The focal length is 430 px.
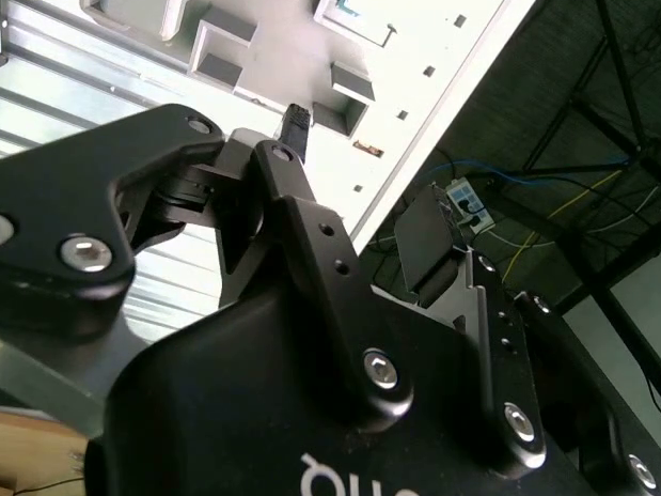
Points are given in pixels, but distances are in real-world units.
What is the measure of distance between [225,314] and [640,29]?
4.693ft

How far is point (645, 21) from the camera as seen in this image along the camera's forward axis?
1.08m

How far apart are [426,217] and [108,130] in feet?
0.34

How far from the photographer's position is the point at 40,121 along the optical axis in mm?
349

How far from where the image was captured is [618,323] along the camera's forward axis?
112.1 centimetres

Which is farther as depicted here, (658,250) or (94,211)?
(658,250)

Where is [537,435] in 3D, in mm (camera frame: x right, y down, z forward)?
(37, 34, 76)

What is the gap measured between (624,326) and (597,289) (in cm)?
14.4

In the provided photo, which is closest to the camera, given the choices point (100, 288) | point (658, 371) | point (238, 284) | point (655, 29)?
point (100, 288)

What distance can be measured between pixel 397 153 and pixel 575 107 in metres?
1.07

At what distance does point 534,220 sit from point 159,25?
148.0cm

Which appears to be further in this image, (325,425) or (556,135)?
(556,135)

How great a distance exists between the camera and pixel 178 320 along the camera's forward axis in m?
0.52

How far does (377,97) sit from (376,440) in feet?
1.03

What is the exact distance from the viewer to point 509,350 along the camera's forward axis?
0.309 feet

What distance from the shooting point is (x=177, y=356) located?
0.203 feet

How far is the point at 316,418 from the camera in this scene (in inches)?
2.57

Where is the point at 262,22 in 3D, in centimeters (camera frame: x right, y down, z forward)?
(-4.9, -16.0, 30.0)

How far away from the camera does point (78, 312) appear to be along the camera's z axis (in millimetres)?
60

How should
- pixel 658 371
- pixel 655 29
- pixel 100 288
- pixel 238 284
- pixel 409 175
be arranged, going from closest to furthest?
pixel 100 288 → pixel 238 284 → pixel 409 175 → pixel 658 371 → pixel 655 29

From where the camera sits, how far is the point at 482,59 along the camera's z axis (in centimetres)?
32.4

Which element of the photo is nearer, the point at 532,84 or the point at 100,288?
the point at 100,288

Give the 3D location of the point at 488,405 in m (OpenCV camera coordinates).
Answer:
(0.029, 0.028, 0.076)
